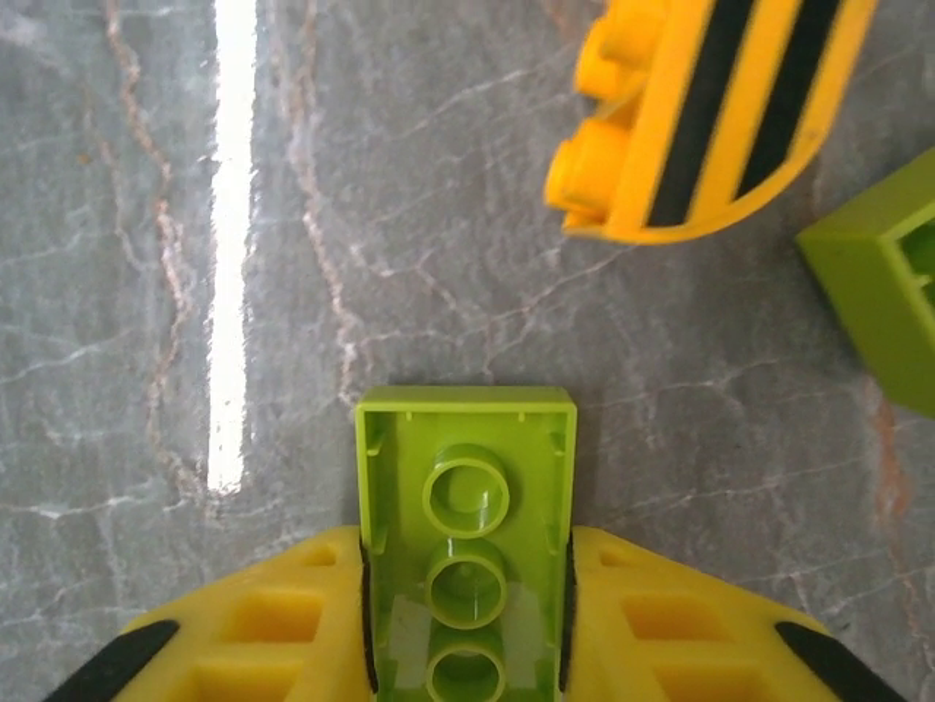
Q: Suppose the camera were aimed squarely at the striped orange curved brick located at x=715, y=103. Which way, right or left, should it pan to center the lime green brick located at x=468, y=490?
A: left
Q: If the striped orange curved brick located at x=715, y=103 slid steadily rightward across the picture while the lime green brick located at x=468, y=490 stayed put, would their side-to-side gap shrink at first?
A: no
